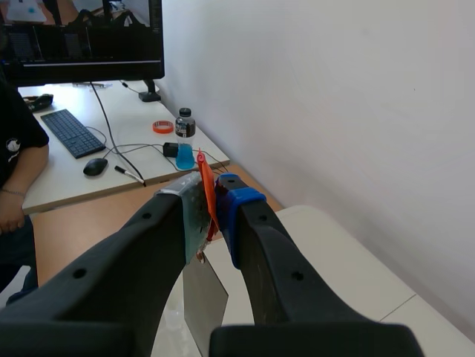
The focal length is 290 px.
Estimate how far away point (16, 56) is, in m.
1.06
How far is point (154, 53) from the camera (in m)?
1.28
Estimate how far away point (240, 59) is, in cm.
97.4
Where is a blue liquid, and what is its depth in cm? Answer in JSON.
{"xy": [185, 159], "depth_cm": 107.7}
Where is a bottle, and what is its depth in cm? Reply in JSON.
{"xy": [185, 126], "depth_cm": 97.9}
